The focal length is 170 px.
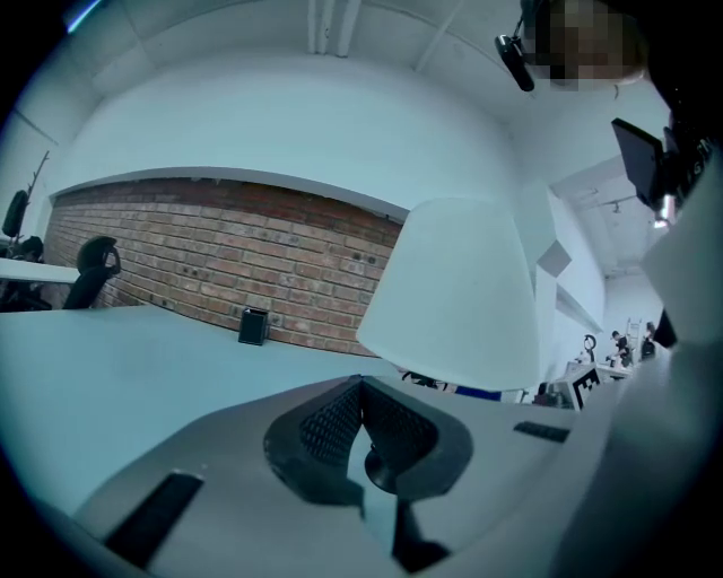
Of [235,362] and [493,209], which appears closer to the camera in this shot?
[493,209]

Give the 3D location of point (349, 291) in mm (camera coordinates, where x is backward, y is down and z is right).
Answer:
(-764, 6, -48)

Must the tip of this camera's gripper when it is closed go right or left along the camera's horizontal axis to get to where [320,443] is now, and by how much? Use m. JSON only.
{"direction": "left", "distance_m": 0.026}

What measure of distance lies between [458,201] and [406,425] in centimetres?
19.2

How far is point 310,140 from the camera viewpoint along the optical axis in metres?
0.607

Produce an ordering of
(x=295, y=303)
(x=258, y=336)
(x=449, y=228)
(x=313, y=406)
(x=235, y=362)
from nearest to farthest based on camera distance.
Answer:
(x=313, y=406) < (x=449, y=228) < (x=235, y=362) < (x=258, y=336) < (x=295, y=303)

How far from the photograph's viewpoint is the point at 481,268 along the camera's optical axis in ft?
0.401

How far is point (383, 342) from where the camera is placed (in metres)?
0.139

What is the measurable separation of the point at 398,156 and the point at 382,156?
0.283ft

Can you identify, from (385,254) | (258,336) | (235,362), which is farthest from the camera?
(385,254)

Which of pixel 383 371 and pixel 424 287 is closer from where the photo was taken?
pixel 424 287

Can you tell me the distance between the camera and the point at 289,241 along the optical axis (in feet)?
2.340

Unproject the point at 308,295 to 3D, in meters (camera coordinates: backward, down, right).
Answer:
(-0.725, 0.020, -0.224)

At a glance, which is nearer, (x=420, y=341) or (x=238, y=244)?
(x=420, y=341)

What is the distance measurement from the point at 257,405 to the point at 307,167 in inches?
31.53

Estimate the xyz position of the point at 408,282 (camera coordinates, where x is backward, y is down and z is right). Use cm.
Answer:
(-14.6, -0.7, 4.2)

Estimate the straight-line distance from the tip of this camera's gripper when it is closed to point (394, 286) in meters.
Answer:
0.077

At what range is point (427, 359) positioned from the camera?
0.376ft

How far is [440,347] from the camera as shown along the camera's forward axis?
0.375 feet

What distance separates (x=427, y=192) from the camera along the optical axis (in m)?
0.721

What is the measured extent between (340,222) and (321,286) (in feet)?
1.015

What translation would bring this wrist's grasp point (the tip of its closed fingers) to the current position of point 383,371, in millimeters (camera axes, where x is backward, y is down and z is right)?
(-522, 268, 84)

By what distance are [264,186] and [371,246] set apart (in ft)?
1.967

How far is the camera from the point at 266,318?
59.4 centimetres

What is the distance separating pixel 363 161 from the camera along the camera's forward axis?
0.656 meters

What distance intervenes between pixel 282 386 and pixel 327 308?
1.302 ft

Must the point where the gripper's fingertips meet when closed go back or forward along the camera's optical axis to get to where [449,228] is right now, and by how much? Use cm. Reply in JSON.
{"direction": "forward", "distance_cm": 3.3}
